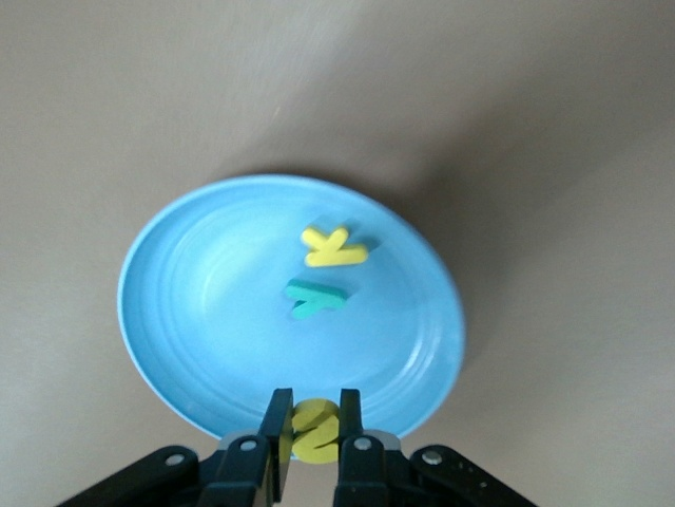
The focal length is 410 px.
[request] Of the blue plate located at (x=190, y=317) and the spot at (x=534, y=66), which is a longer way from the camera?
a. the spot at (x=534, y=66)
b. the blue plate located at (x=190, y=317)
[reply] b. the blue plate located at (x=190, y=317)
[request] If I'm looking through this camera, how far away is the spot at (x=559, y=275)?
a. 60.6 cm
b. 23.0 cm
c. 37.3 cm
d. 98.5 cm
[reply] b. 23.0 cm
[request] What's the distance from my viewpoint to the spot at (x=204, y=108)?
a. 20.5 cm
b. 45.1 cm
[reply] a. 20.5 cm
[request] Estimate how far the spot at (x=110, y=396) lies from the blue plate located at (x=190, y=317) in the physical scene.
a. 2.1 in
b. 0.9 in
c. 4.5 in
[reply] c. 4.5 in
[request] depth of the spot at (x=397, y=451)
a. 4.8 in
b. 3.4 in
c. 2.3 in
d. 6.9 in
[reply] a. 4.8 in
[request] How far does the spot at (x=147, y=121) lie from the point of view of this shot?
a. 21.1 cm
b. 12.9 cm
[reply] a. 21.1 cm
